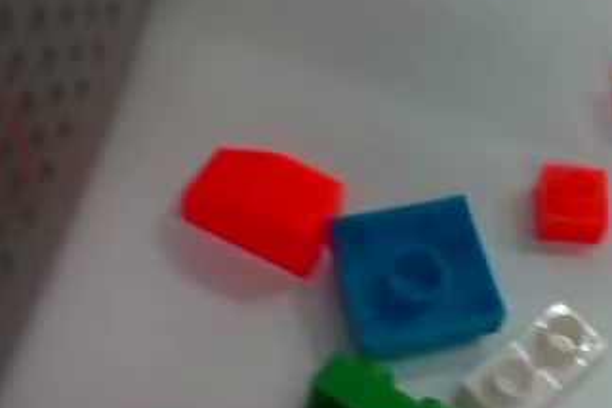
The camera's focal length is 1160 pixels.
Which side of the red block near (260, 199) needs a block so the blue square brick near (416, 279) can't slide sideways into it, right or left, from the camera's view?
right
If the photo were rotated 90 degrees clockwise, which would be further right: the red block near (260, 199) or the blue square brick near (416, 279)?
the red block
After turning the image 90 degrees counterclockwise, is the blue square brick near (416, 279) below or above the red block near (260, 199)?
above
